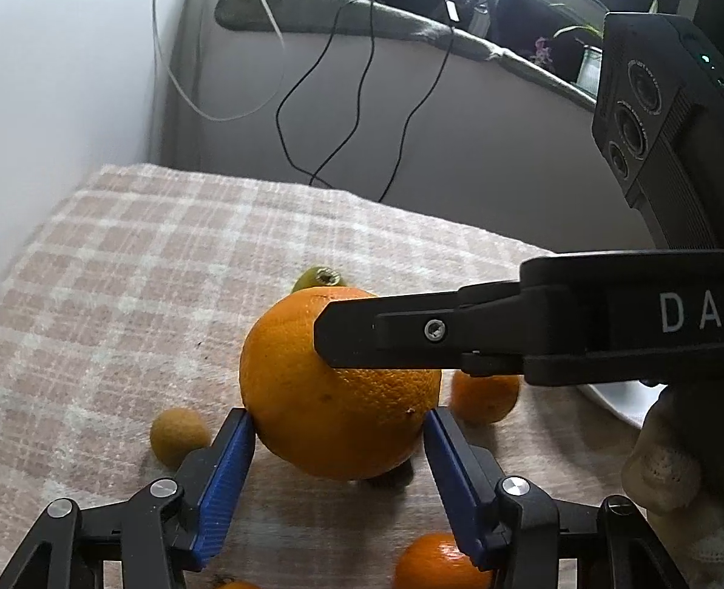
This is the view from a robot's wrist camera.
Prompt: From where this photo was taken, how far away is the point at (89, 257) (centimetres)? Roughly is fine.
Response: 20 cm.

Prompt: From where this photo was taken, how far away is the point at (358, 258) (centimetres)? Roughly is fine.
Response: 28 cm.

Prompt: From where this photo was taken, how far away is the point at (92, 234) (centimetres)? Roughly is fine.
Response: 22 cm.

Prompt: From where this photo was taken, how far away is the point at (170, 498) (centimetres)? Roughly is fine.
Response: 7 cm.

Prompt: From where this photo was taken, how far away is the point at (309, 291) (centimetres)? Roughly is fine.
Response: 14 cm.

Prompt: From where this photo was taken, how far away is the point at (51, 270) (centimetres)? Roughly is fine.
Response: 18 cm.

